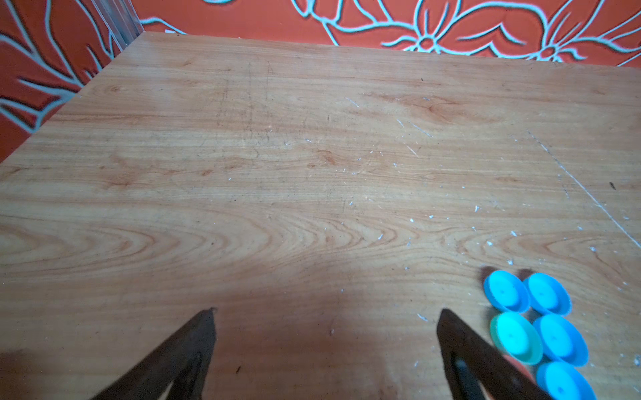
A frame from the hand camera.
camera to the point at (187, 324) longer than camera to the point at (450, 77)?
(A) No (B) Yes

A

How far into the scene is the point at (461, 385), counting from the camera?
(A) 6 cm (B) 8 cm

B

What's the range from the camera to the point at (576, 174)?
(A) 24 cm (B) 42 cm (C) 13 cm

A

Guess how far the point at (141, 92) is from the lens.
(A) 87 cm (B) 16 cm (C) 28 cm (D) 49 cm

C

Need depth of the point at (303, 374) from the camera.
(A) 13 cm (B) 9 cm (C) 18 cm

A

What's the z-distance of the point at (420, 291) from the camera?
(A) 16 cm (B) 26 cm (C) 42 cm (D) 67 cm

A

